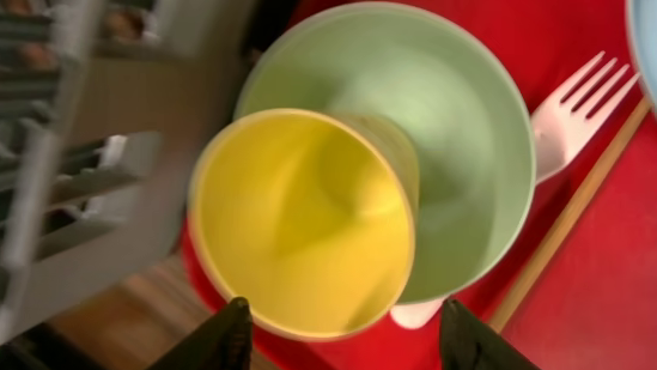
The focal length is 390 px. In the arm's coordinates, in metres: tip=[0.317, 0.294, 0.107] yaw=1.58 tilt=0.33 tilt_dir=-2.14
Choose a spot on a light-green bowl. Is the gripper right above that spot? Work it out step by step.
Light-green bowl: at (376, 59)
Spot straight below the gripper: (401, 198)
Error right in the image ≈ -0.011 m
Error up in the image ≈ 0.063 m
Image right, in the arm's axes = (cos(yaw), sin(yaw)) = (cos(1.58), sin(1.58)) = (-0.009, 1.000)
Image up, in the arm's axes = (-sin(yaw), cos(yaw)) = (-1.000, -0.009)
Move = error right · image right + error up · image up = -0.011 · (-0.009, 1.000) + 0.063 · (-1.000, -0.009) = (-0.063, -0.012) m
Goal = tip + move = (0.317, 0.294) + (-0.063, -0.012) = (0.254, 0.282) m
Length of the move = √((-0.063)² + (-0.012)²) = 0.064 m
Lined up (within 0.02 m)? 0.064 ≥ 0.02, so no
